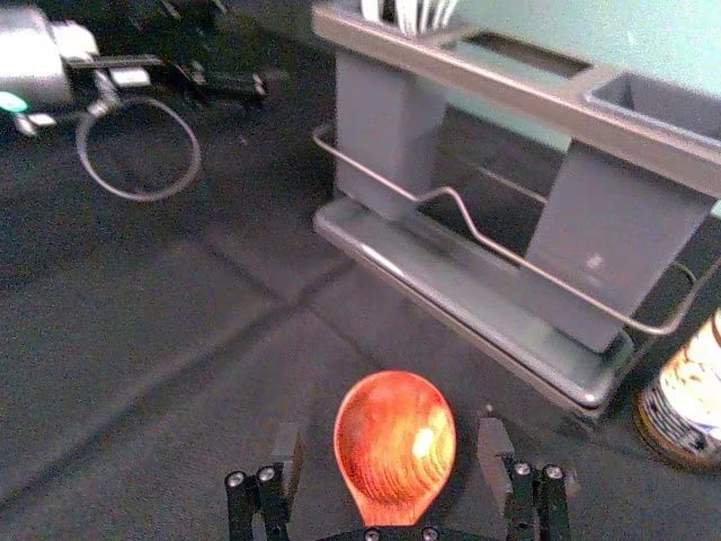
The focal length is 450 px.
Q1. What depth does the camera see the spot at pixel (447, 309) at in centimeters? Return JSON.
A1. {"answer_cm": 29.6}

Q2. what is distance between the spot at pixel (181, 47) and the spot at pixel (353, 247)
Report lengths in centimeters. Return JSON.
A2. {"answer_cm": 19.2}

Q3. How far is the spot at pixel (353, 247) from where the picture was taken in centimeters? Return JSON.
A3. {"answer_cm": 33.2}

